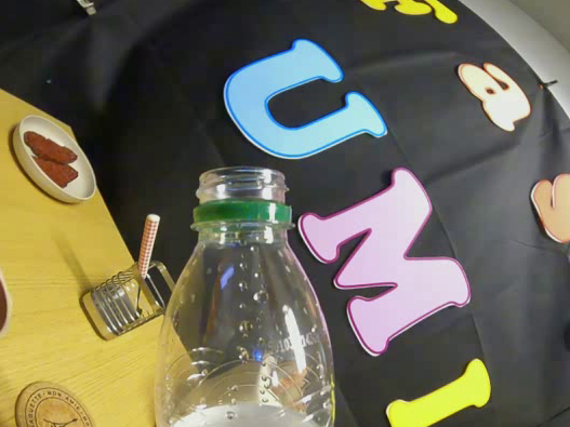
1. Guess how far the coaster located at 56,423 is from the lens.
It's about 204mm away.
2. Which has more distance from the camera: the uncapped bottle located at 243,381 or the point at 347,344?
That's the point at 347,344.
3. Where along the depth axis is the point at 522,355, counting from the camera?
Around 697mm.
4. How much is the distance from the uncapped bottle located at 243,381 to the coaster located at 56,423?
roughly 264mm
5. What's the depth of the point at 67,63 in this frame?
Depth: 763mm.
